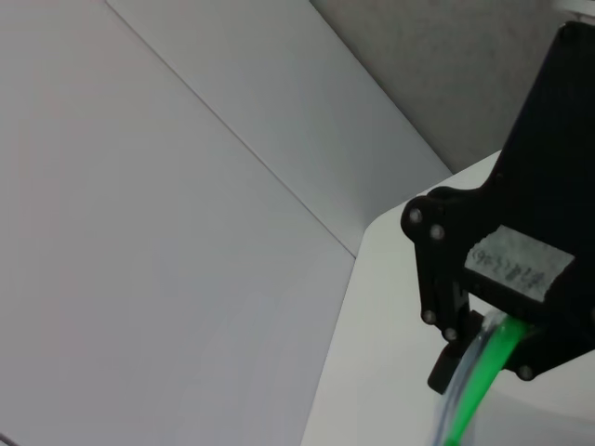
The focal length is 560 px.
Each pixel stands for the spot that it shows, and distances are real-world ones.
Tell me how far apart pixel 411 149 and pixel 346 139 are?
12.5cm

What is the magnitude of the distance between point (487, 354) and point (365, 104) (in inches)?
24.50

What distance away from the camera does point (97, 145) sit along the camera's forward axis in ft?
1.537

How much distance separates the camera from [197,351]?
0.471 metres

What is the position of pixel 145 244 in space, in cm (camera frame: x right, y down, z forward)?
(-12.0, 1.6, 46.9)

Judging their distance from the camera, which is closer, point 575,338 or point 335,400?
point 575,338

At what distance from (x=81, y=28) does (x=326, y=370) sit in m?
0.376

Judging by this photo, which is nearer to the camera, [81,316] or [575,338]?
[575,338]

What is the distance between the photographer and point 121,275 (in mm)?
448

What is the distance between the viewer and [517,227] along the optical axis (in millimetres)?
126

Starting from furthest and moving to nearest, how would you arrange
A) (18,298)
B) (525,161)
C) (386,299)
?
(386,299), (18,298), (525,161)

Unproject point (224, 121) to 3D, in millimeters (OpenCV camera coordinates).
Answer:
(-67, -104, 566)

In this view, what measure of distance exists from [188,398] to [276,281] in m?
0.146

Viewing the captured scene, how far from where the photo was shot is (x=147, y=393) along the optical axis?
43.2 centimetres

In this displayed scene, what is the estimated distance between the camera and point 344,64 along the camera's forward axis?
28.27 inches

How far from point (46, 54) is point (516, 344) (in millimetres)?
449

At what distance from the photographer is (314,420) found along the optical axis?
49.3cm

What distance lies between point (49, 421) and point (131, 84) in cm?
28.8

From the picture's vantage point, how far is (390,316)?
1.668ft

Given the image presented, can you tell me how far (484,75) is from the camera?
0.632m

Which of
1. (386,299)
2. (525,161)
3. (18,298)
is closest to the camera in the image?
(525,161)

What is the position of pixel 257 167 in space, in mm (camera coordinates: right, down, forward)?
(-34, -59, 577)

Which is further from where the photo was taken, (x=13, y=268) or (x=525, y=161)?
(x=13, y=268)
